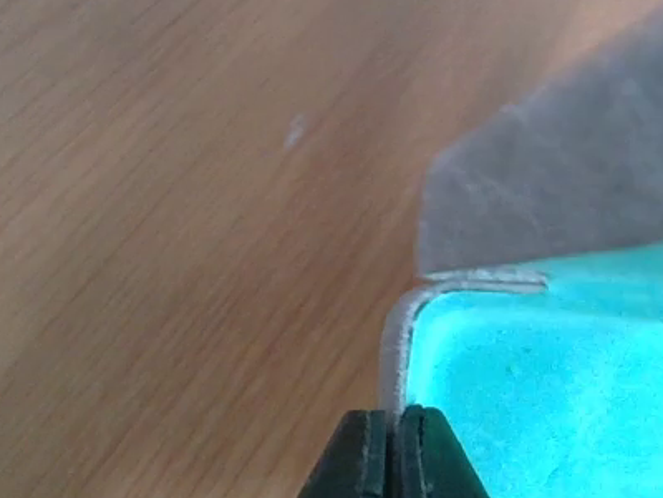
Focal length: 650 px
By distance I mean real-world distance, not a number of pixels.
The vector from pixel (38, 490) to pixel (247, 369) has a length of 46mm.
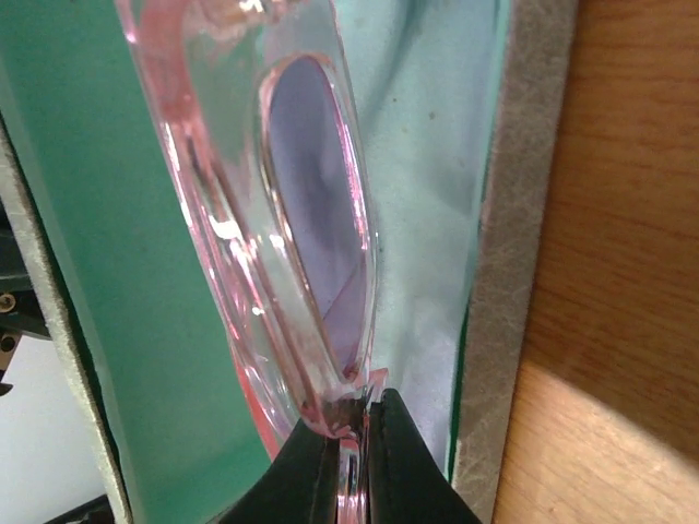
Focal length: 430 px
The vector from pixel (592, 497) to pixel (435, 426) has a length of 40mm.
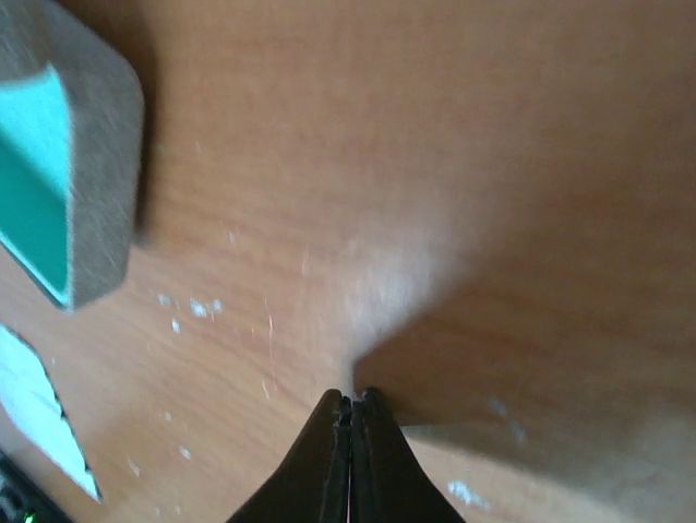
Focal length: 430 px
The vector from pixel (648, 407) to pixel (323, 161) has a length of 64mm.
